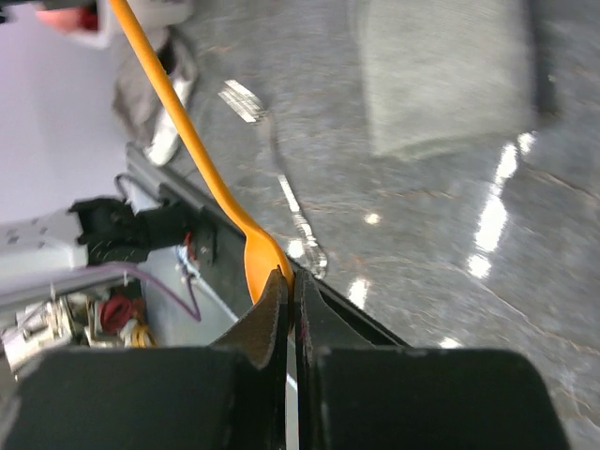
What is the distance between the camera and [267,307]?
10.2 cm

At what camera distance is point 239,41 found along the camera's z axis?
14.24 inches

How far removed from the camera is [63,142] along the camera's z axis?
2.256ft

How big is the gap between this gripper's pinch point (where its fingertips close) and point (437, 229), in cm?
12.2

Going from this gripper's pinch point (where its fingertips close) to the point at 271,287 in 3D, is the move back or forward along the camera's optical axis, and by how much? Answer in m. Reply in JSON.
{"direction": "back", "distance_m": 0.029}

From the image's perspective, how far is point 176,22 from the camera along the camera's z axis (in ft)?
1.382

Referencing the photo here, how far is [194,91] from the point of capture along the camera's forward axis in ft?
1.513

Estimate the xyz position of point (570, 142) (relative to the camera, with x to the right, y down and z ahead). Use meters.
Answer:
(0.126, -0.039, 0.167)

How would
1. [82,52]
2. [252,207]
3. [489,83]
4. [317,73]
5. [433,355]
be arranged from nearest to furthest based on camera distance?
1. [433,355]
2. [489,83]
3. [317,73]
4. [252,207]
5. [82,52]

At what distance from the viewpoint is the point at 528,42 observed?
0.162 m

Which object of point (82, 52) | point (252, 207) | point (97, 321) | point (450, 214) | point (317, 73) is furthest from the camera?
point (97, 321)

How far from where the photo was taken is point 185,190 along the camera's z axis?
0.549 m

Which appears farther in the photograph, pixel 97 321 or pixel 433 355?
pixel 97 321

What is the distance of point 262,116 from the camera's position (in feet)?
1.166

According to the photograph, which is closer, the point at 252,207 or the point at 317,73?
the point at 317,73

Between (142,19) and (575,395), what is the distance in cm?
47.2

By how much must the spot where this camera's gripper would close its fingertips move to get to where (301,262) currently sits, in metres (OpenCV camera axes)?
(0.005, 0.014, 0.205)

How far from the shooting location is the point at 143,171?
2.293 feet

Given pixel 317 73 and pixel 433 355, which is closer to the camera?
pixel 433 355

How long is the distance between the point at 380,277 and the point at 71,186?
2.284 feet

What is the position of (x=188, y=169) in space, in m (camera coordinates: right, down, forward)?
(-0.157, -0.082, 0.526)

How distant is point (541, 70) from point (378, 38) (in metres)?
0.087

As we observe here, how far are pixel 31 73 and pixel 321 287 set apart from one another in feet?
2.081

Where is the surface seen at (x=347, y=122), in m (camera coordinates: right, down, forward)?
(0.036, -0.077, 0.272)

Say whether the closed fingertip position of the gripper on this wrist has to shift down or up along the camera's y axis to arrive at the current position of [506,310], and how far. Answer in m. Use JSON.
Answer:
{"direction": "down", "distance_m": 0.027}

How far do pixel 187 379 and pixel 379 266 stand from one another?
0.831 ft

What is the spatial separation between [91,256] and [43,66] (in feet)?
1.314
